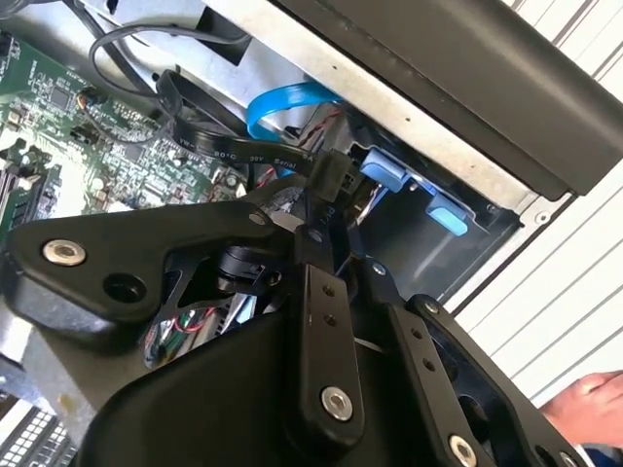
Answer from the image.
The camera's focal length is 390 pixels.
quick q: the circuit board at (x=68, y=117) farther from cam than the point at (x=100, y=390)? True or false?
true
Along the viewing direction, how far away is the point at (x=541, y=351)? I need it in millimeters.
371 mm
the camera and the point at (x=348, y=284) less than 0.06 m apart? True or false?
false
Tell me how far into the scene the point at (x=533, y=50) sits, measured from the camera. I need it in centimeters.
11.7 cm
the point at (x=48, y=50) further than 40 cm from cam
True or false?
false
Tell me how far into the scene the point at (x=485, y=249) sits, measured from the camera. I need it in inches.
5.9 in
